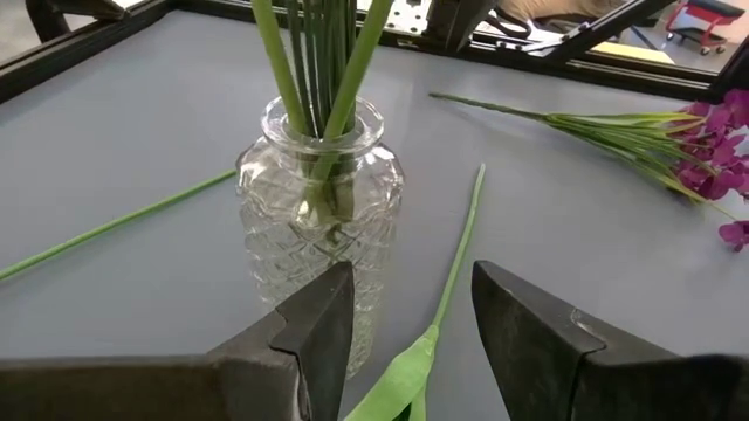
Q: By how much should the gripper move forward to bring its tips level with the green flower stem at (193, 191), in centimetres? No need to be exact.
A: 16
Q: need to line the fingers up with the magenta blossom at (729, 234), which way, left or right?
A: right
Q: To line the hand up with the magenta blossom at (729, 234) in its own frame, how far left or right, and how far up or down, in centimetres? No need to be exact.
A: right by 26, then down by 6
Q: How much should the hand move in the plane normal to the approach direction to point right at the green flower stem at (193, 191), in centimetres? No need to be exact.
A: left by 14, then down by 2
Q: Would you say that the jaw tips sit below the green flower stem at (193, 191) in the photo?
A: yes
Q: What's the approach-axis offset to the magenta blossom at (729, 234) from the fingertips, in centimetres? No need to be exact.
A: 17
